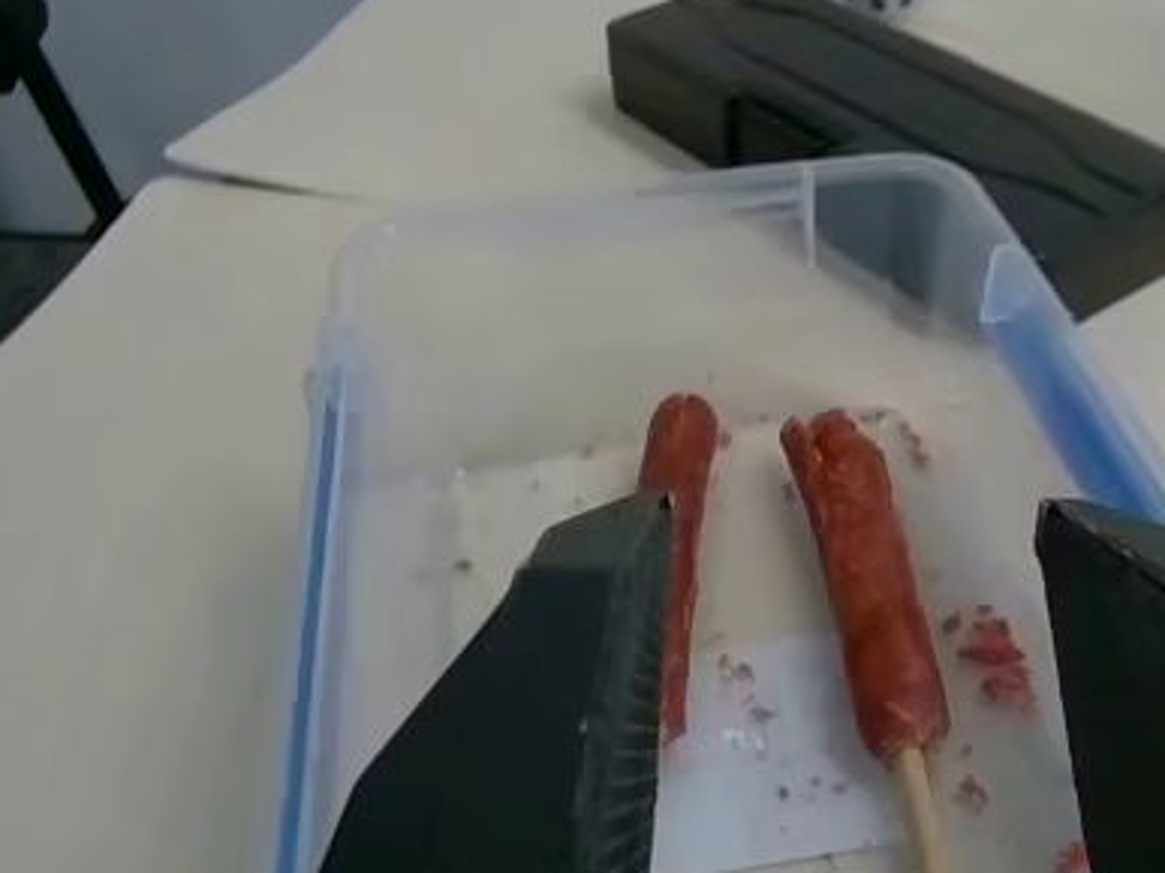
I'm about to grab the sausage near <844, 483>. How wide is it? Approx. 0.018m
